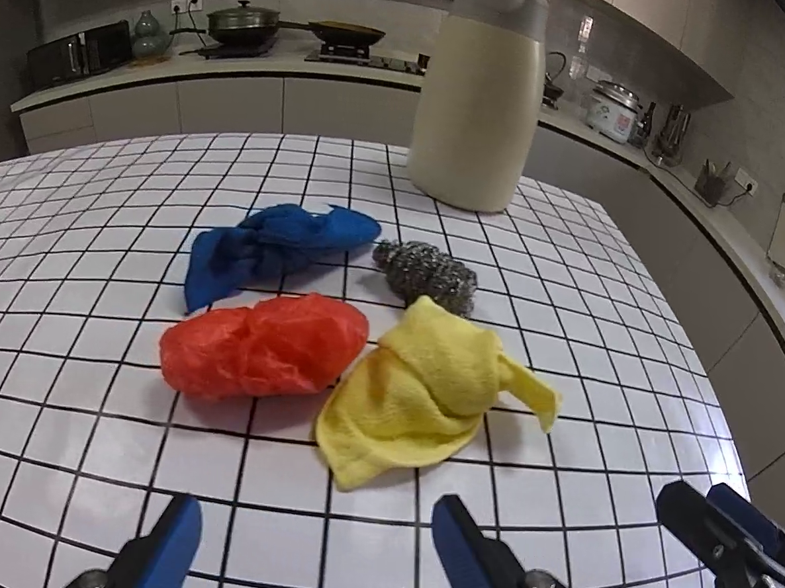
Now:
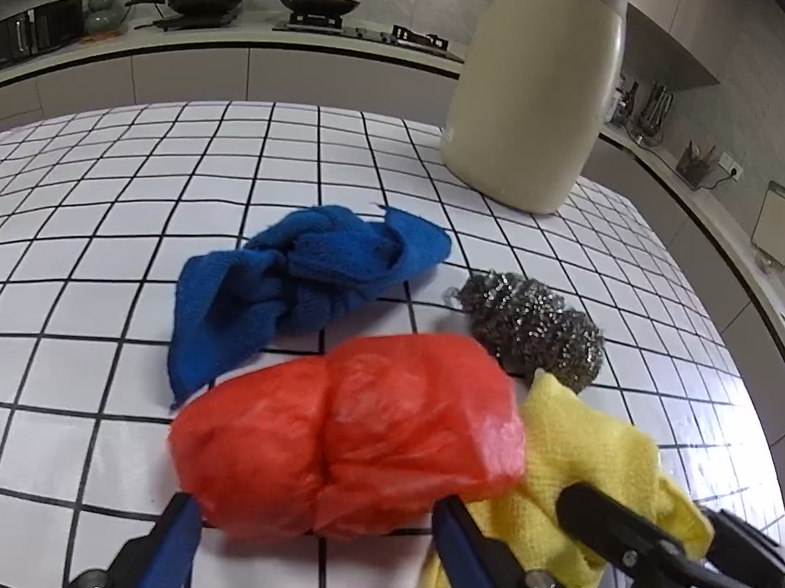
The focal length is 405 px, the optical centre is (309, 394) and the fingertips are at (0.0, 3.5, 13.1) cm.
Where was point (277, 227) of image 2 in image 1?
[254, 216]
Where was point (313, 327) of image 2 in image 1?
[272, 274]
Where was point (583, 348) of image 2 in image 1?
[452, 282]
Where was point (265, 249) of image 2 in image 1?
[245, 228]
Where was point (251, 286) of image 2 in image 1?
[236, 248]
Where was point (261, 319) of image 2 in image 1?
[242, 268]
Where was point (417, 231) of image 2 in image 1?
[348, 218]
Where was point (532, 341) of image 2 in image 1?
[416, 280]
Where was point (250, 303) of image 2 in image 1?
[236, 259]
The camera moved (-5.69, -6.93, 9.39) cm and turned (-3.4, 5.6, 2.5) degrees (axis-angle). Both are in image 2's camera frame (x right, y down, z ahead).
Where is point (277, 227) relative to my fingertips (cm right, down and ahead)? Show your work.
In image 1: (254, 216)
Lens distortion: too large to triangulate
Depth by eye ≈ 15.3 cm
Right of the camera ≈ -1.3 cm
Down from the camera ≈ -6.7 cm
Offset = (right, down, depth) - fingertips = (-1.3, -6.7, 15.3) - (0.0, 3.5, 13.1) = (-1.3, -10.2, 2.2) cm
Is that point where the fingertips would close? no
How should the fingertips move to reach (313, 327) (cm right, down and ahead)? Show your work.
In image 1: (272, 274)
Lens distortion: small
With the camera's turn undone = (272, 274) rotated by (3.4, -5.6, -2.5) degrees = (224, 248)
Disparity in x = 224 - 313 = -89 px
Pixels from centre = 224 - 309 = -85 px
Depth = (focal length × move right - pixels from centre × move ahead) / disparity = (405 × (-5.69) - (-85) × 9.39) / (-89) = (-2304.45 - (-798.15)) / (-89) = -1506.3 / (-89) = 16.9 cm
Right of the camera = (x - centre x) × depth / focal length = (313 - 309) × 16.9 / 405 = 0.2 cm
Down from the camera = (y - centre y) × depth / focal length = (327 - 394) × 16.9 / 405 = -2.8 cm
Offset = (right, down, depth) - fingertips = (0.2, -2.8, 16.9) - (0.0, 3.5, 13.1) = (0.2, -6.3, 3.8) cm
Is that point where the fingertips would close? no
